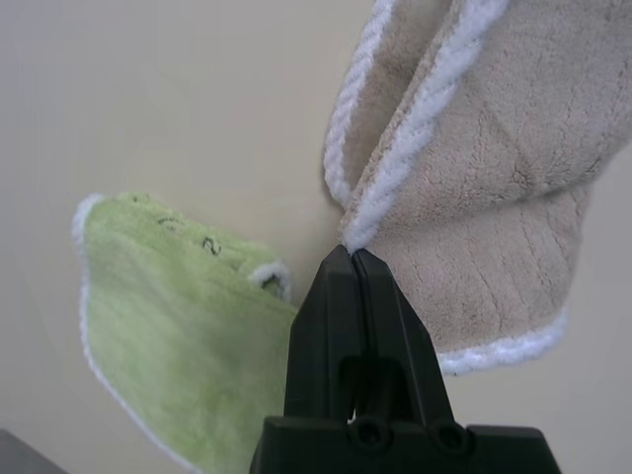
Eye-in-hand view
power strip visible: no
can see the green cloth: yes
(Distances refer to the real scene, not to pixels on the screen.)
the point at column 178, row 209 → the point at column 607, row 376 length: 0.249m
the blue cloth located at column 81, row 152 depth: blue cloth not visible
